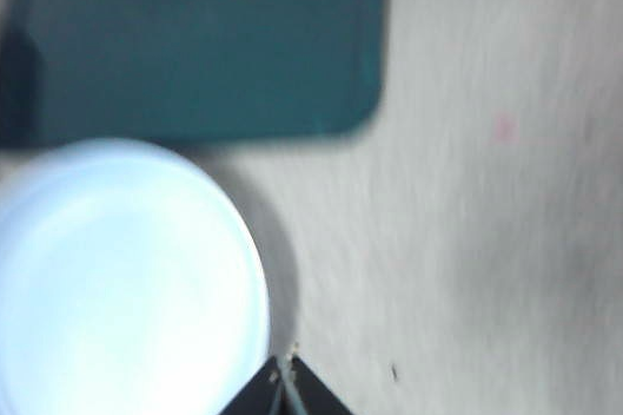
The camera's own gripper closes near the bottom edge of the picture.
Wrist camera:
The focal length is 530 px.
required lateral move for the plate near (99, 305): Left.
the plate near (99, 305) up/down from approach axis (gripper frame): Down by 6 cm.
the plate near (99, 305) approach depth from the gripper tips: 18 cm.
